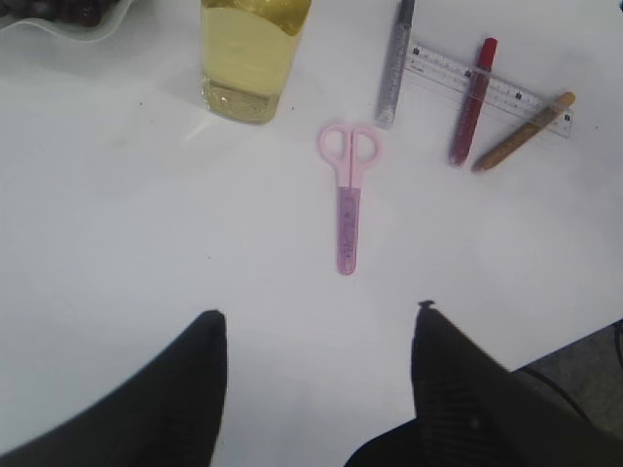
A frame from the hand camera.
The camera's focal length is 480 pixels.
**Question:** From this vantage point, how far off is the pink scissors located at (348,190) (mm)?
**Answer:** 381

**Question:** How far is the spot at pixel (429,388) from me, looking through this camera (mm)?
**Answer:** 105

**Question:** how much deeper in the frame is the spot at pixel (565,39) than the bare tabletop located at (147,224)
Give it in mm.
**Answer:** 129

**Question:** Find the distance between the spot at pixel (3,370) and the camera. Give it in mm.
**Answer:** 300

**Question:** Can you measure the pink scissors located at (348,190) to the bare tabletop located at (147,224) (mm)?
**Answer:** 153

